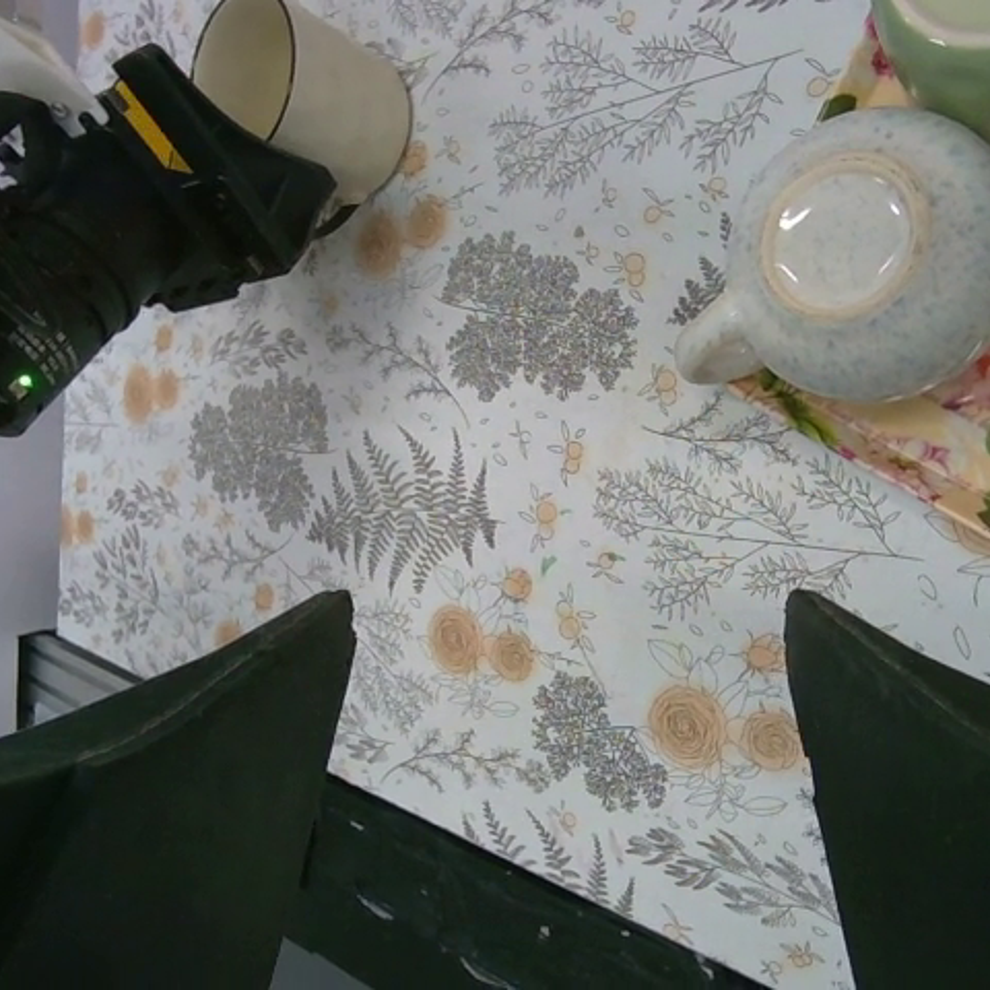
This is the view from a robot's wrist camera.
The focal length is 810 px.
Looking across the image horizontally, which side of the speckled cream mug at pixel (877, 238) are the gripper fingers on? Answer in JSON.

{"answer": "left"}

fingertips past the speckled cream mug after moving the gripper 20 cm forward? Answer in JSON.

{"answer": true}

